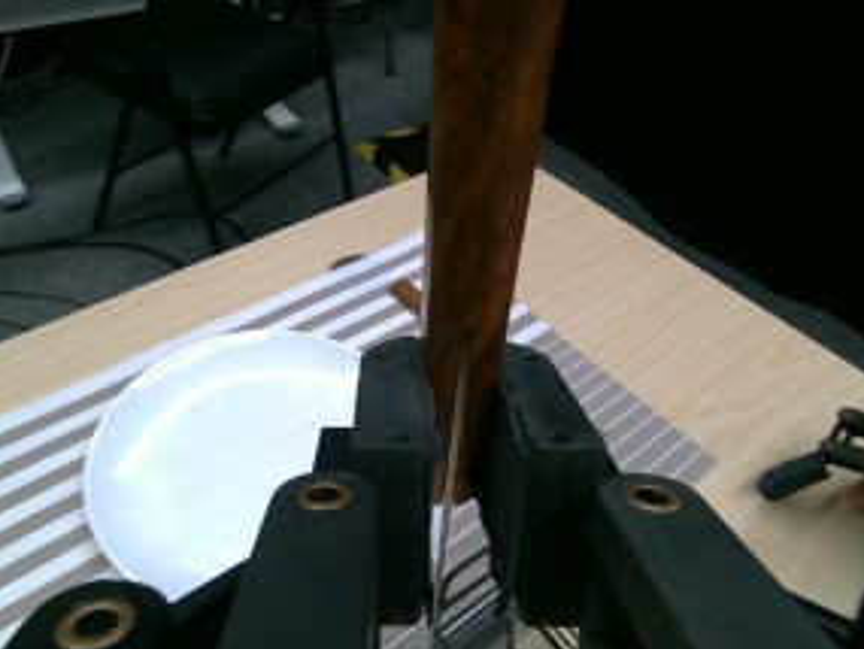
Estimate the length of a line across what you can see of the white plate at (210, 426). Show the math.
Actual size ≈ 18.4 cm
Edges: (114, 562), (295, 334)
Size in the image = √((295 - 114)² + (562 - 334)²) = 291 px
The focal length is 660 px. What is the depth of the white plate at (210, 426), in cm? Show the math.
Distance from the camera = focal length · actual size / size in the image = 660 · 18.4 / 291 = 41.7 cm
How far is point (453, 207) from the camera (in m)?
0.07
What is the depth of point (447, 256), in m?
0.08
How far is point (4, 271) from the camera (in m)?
1.42
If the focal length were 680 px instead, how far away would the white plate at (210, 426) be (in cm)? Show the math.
Distance from the camera = focal length · actual size / size in the image = 680 · 18.4 / 291 = 43.0 cm
